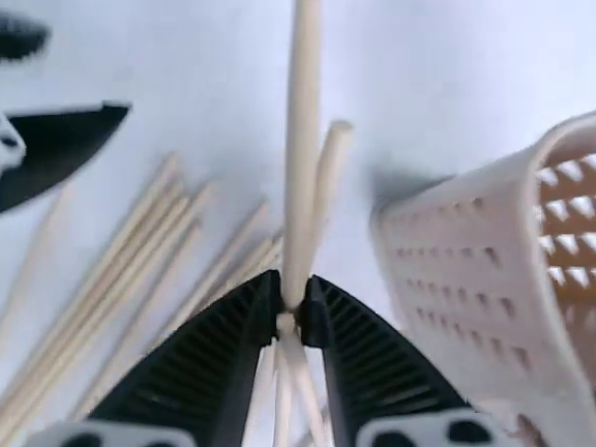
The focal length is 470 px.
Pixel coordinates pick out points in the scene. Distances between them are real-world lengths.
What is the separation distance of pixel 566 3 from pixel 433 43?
88 millimetres

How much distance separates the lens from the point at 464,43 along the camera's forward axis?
0.27 m

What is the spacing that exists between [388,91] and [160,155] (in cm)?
13.1

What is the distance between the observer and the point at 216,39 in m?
0.26

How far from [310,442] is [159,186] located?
0.16 meters

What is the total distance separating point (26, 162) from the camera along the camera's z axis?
6.12 inches

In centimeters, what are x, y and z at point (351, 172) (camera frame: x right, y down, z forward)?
(3.0, -2.9, 26.0)

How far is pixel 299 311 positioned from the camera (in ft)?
0.44

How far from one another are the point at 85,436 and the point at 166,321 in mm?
179

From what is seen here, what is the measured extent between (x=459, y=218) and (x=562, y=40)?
0.19m

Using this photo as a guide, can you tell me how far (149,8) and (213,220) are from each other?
0.12 meters

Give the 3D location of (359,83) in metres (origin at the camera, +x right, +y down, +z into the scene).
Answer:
(0.035, -0.079, 0.263)

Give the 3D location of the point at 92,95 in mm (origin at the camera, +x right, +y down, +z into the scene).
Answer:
(-107, -67, 252)

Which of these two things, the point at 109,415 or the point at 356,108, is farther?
the point at 356,108

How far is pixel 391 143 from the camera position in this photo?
0.863 ft

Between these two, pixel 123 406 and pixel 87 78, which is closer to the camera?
pixel 123 406

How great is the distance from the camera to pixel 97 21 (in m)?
0.25

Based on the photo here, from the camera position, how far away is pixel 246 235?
255mm

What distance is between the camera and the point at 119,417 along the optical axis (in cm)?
8.3

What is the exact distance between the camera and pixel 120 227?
9.87 inches

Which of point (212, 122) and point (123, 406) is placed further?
point (212, 122)
